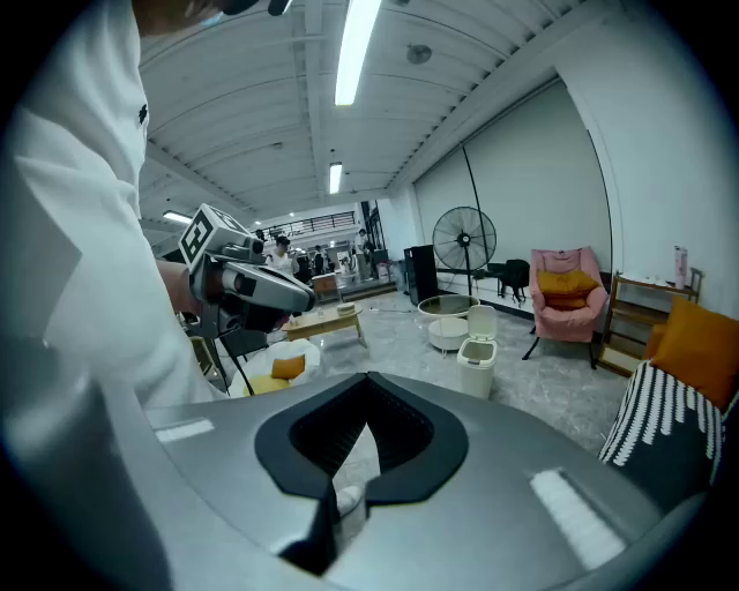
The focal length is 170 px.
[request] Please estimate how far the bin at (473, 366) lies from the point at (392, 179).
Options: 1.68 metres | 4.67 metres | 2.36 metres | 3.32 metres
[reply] 4.67 metres
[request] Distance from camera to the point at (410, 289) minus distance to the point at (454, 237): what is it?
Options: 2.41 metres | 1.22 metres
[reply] 1.22 metres
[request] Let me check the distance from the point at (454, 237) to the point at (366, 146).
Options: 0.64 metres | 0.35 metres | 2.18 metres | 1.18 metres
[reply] 2.18 metres
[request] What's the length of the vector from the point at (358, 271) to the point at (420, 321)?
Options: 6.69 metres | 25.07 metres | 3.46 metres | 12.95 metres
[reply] 3.46 metres
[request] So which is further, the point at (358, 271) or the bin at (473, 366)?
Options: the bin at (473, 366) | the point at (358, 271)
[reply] the point at (358, 271)
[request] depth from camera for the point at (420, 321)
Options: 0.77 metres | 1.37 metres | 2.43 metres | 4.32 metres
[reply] 2.43 metres
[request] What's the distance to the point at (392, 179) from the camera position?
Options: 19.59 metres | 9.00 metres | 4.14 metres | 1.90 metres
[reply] 4.14 metres
